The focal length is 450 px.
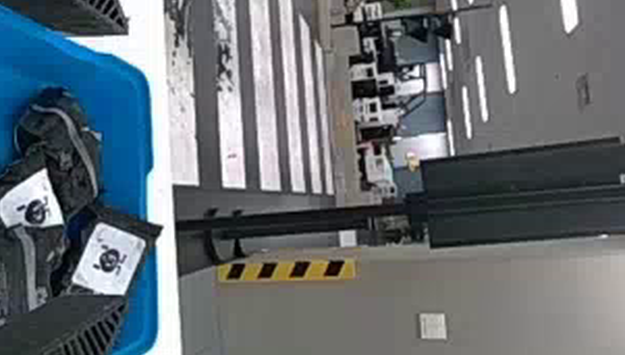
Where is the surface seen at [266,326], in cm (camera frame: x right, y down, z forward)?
(-25.7, 82.9, 252.3)

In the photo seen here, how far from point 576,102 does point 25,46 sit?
15.523 ft

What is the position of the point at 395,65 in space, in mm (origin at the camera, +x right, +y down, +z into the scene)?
(1389, -1898, 7601)

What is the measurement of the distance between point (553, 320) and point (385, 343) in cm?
81.3

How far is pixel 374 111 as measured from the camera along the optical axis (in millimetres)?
7818

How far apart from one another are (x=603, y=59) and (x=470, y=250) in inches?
91.76

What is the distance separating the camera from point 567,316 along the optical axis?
220.9cm

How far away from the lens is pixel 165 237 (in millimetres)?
680

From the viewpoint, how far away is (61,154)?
432mm

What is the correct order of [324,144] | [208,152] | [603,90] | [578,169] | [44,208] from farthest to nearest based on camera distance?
[324,144] > [603,90] > [208,152] > [578,169] > [44,208]

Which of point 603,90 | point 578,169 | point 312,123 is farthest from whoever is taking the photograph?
point 312,123

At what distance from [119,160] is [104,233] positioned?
0.303ft

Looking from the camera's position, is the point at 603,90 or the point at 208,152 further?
the point at 603,90

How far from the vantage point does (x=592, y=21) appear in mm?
3757

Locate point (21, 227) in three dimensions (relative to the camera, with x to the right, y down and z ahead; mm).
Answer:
(-248, 43, 374)

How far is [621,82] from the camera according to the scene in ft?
11.263

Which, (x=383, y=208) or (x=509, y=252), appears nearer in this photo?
(x=383, y=208)

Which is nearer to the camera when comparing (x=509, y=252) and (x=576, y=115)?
(x=509, y=252)

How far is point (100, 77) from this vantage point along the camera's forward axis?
48.9cm

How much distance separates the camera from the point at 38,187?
39.4cm

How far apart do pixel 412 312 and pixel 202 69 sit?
1.794 meters

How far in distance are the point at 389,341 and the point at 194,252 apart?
111.5 cm

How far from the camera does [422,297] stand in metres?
2.360
